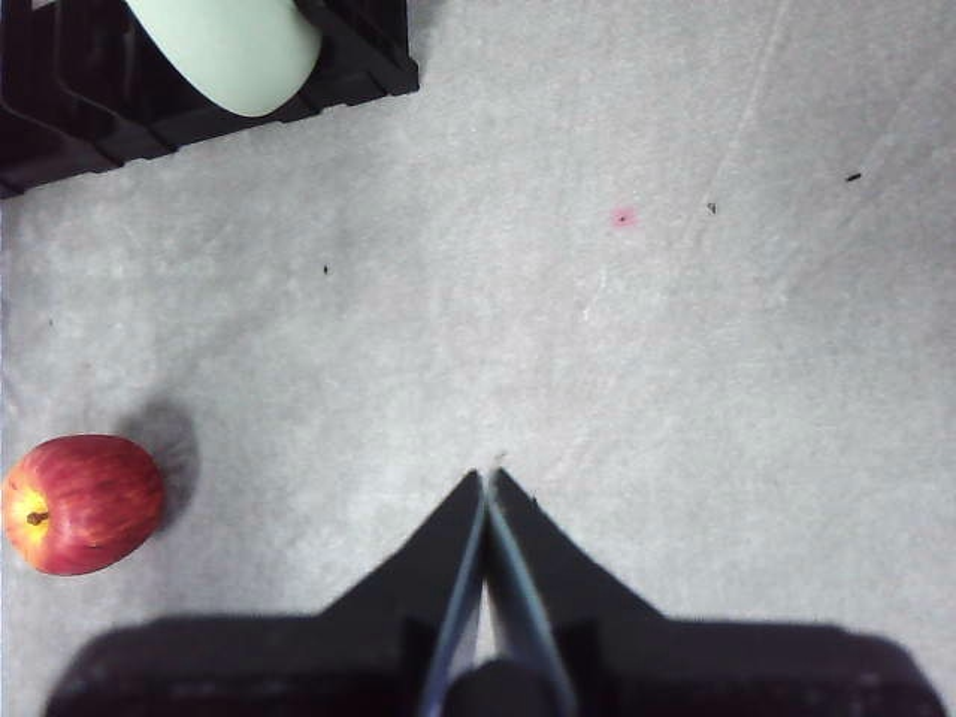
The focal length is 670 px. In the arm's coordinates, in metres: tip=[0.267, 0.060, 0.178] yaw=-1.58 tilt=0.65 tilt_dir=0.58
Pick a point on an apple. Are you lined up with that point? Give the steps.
Apple: pixel (84, 493)
Where the gripper would land if lowered straight down: (642, 475)
Offset right in the image ≈ -0.266 m
Offset up in the image ≈ -0.012 m
Image right, in the arm's axes = (cos(yaw), sin(yaw)) = (cos(-1.58), sin(-1.58)) = (-0.009, -1.000)
Image up, in the arm's axes = (-sin(yaw), cos(yaw)) = (1.000, -0.009)
Move = offset right × image right + offset up × image up = -0.266 × (-0.009, -1.000) + (-0.012) × (1.000, -0.009) = (-0.010, 0.266) m
New position = tip + move = (0.267, 0.060) + (-0.010, 0.266) = (0.257, 0.326) m
Distance to move = √((-0.010)² + 0.266²) = 0.266 m
Lined up (within 0.02 m)? 0.266 ≥ 0.02, so no
